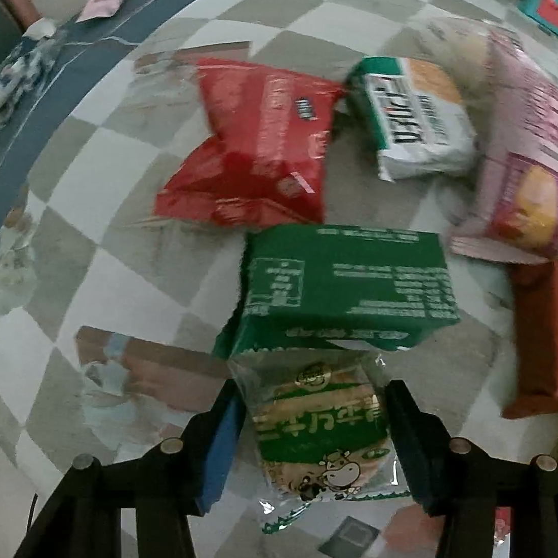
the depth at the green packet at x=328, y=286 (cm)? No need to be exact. 10
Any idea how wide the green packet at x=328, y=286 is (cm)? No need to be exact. 4
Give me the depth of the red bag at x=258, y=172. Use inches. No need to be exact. 4
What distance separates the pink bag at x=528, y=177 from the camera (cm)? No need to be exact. 10
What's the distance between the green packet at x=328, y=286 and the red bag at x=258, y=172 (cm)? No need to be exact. 5
